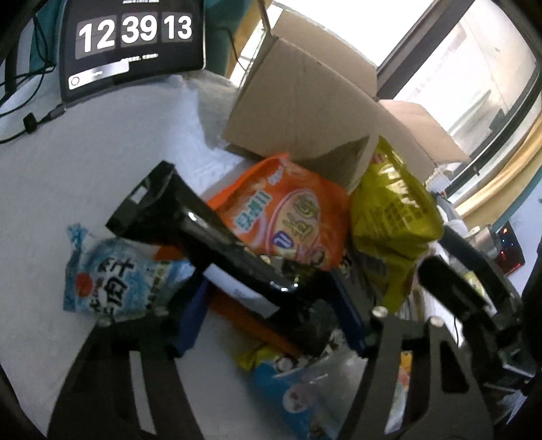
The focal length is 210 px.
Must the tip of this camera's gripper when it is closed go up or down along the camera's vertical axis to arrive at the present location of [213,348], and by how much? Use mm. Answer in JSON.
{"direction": "down", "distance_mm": 47}

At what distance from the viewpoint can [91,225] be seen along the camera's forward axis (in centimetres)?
10.8

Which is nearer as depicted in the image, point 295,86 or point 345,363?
point 345,363

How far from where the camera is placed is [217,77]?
12.41 inches

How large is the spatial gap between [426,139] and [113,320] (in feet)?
1.387

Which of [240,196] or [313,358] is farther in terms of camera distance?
[240,196]

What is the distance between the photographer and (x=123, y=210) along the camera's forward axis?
6.8 cm

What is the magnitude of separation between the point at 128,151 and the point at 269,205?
0.459 feet

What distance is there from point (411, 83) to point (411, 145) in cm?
219.8

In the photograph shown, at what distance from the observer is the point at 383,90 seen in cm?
41.8

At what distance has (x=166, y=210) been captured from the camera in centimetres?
7.6

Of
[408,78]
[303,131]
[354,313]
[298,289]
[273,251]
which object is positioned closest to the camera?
[354,313]

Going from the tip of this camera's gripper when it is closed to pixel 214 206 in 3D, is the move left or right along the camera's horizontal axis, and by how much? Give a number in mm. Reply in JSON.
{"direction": "left", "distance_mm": 39}

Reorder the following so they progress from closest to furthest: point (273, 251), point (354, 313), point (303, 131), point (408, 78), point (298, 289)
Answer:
point (354, 313), point (298, 289), point (273, 251), point (303, 131), point (408, 78)

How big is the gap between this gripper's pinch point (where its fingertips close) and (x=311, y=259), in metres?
0.030

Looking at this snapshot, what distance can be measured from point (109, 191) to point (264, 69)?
0.153 metres

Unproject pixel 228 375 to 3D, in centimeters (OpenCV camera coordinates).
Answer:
(-2.6, 10.0, 10.4)

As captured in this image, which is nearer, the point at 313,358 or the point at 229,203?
the point at 313,358

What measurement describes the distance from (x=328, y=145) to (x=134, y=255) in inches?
6.93

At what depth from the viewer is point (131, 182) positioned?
0.141m

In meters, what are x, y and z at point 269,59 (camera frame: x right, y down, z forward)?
(0.001, -0.123, 0.126)

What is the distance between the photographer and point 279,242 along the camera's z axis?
0.135 metres

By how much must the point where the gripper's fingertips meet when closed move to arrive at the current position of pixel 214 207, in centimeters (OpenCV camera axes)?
(-3.8, -4.3, 1.4)

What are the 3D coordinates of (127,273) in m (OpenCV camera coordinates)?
(-0.067, 0.026, 0.080)

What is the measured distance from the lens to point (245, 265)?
0.287ft

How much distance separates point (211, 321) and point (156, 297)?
0.166ft

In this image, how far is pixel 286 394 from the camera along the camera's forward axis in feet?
0.290
